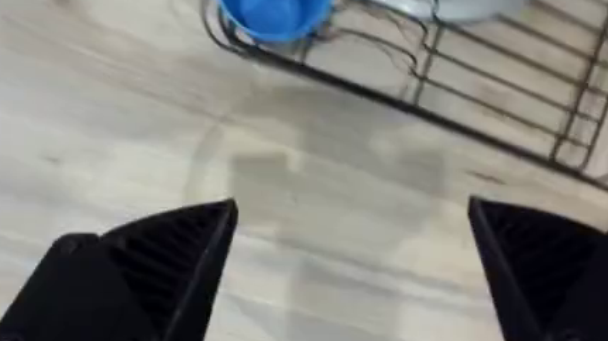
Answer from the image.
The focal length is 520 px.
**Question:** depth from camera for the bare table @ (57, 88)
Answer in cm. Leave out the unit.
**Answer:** 44.1

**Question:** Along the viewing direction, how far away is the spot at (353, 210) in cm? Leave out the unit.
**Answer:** 48.6

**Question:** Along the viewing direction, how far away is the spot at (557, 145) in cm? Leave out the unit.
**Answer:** 50.3

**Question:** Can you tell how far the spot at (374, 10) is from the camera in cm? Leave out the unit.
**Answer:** 46.6

